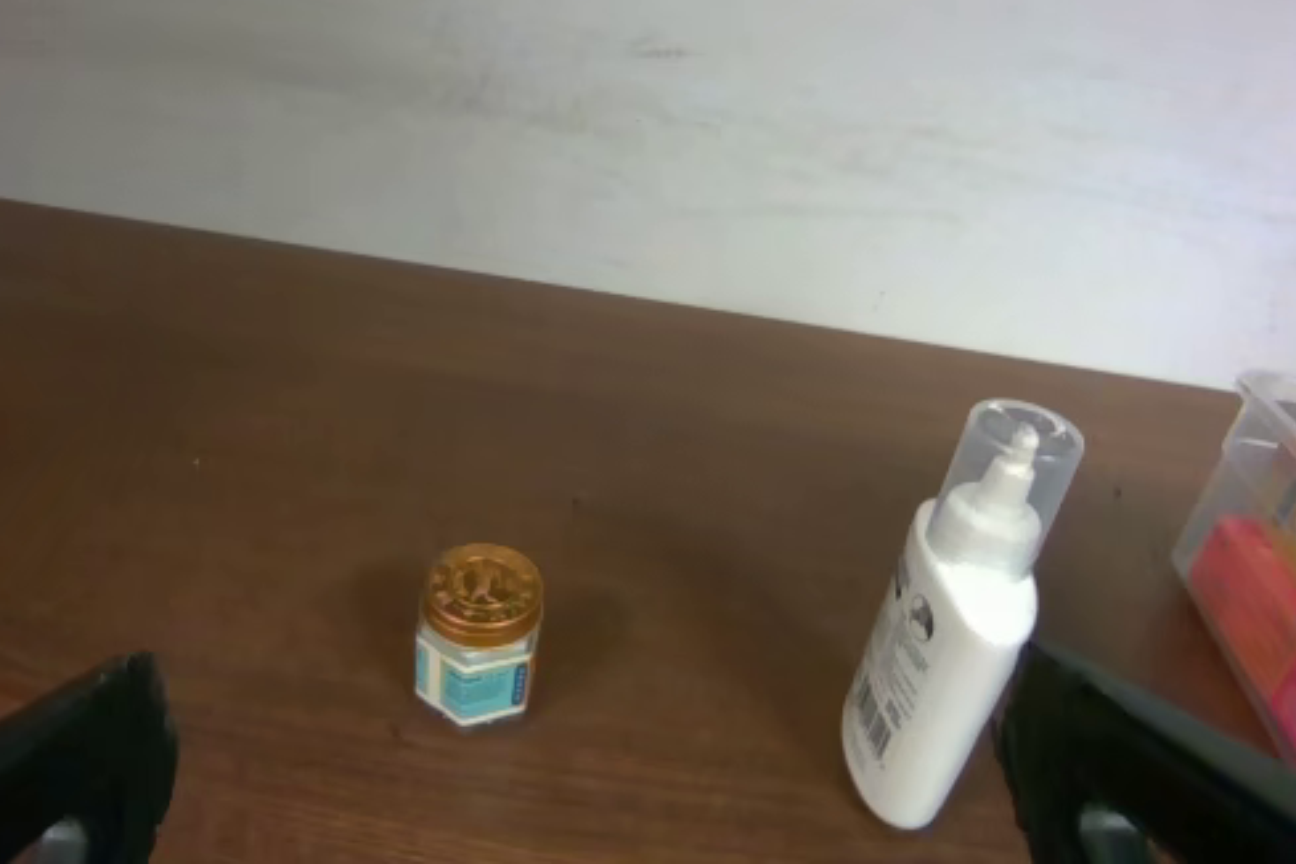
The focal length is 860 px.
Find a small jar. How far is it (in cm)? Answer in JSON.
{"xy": [478, 626], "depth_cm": 26.8}
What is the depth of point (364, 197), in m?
0.64
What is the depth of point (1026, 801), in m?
0.09
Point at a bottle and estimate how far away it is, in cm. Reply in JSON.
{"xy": [955, 621], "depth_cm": 23.1}
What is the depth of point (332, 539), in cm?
37.0
